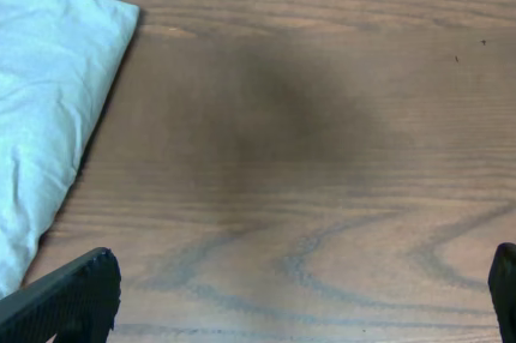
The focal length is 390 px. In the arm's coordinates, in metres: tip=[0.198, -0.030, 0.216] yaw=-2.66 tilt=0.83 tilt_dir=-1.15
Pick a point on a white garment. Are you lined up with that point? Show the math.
White garment: at (21, 38)
Where the gripper would land if lowered vertically: (274, 275)
Offset right in the image ≈ -0.206 m
Offset up in the image ≈ 0.171 m
Image right, in the arm's axes = (cos(yaw), sin(yaw)) = (cos(-2.66), sin(-2.66)) = (-0.886, -0.463)
Image up, in the arm's axes = (-sin(yaw), cos(yaw)) = (0.463, -0.886)
Move = offset right × image right + offset up × image up = -0.206 × (-0.886, -0.463) + 0.171 × (0.463, -0.886) = (0.262, -0.056) m
Target = tip + move = (0.198, -0.030) + (0.262, -0.056) = (0.460, -0.086) m
Distance to move = √(0.262² + (-0.056)²) = 0.268 m
Lined up (within 0.02 m)? 0.268 ≥ 0.02, so no
